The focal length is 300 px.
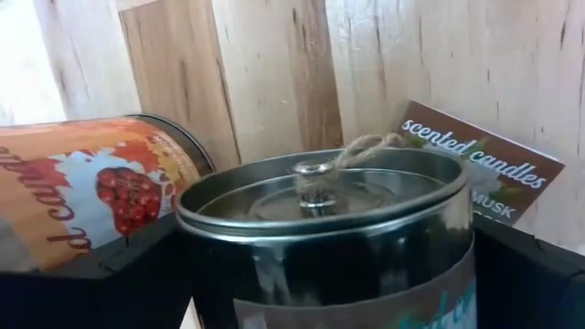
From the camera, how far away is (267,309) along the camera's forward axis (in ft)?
0.216

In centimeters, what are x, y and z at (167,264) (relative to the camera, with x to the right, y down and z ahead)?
(-3.2, 2.5, 7.5)

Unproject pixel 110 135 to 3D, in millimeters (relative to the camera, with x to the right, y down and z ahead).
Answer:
(-67, -11, 106)

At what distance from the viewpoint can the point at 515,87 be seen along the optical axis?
4.11 inches

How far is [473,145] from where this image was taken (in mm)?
105

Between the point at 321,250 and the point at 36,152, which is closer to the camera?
the point at 321,250

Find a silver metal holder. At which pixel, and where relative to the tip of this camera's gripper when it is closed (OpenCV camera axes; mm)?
[329, 229], offset (-3, -6, -50)

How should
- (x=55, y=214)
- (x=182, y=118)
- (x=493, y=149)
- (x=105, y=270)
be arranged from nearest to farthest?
(x=105, y=270), (x=55, y=214), (x=493, y=149), (x=182, y=118)

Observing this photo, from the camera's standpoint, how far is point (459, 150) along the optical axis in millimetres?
106

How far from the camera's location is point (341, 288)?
63mm

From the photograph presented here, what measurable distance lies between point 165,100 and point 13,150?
64mm

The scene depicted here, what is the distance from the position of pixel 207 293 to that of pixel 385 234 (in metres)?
0.046

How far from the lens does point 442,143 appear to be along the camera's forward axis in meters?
0.107

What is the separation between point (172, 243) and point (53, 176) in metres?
0.041

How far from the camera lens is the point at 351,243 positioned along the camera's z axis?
6.0 centimetres

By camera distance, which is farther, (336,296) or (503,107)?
(503,107)

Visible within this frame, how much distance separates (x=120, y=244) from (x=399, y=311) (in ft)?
0.219

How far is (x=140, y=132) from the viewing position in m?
0.116
